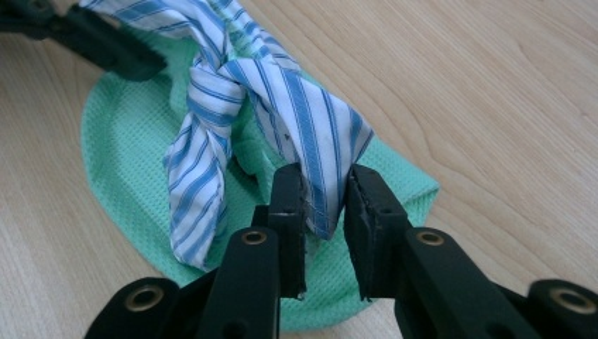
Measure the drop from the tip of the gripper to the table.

4.1 cm

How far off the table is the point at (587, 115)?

0.0 cm

